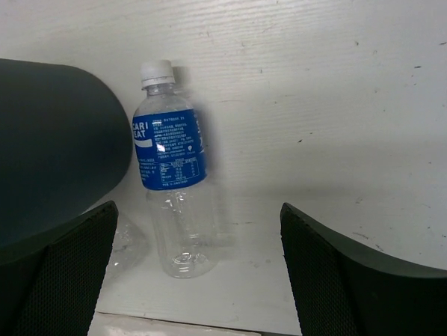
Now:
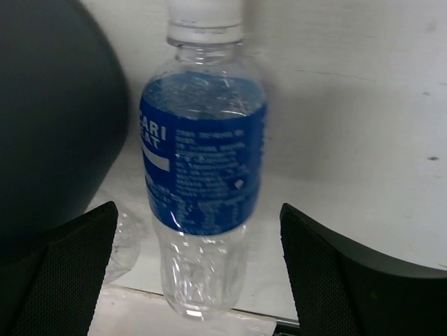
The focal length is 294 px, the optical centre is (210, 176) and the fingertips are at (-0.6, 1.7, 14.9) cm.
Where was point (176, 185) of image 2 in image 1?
[157, 153]
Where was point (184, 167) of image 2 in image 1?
[159, 140]
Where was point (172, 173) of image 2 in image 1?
[154, 146]
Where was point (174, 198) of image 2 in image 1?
[157, 164]
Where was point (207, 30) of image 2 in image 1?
[158, 78]
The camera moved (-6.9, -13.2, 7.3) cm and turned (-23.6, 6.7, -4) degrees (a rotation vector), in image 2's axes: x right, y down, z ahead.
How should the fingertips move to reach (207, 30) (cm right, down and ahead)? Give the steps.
Match in image 1: (158, 78)
Lens distortion: small
Corrected for the turn = (158, 78) rotated by (23.6, -6.7, 4) degrees = (115, -102)
Disparity in y = -102 − 30 = -132 px
Pixels from centre = -102 − 176 = -278 px
Depth = (focal length × move down − pixels from centre × move ahead) ÷ disparity = (294 × (-13.2) − (-278) × 7.3) ÷ (-132) = (-3880.8 − (-2029.4)) ÷ (-132) = -1851.4 ÷ (-132) = 14.0 cm
Right of the camera = (x − centre x) × depth ÷ focal length = (207 − 210) × 14.0 ÷ 294 = -0.1 cm
Down from the camera = (y − centre y) × depth ÷ focal length = (30 − 176) × 14.0 ÷ 294 = -7.0 cm
Offset = (right, down, depth) − fingertips = (-0.1, -7.0, 14.0) − (-0.6, 1.7, 14.9) = (0.5, -8.7, -0.9) cm
If I closed now, would that point be between the fingertips? no
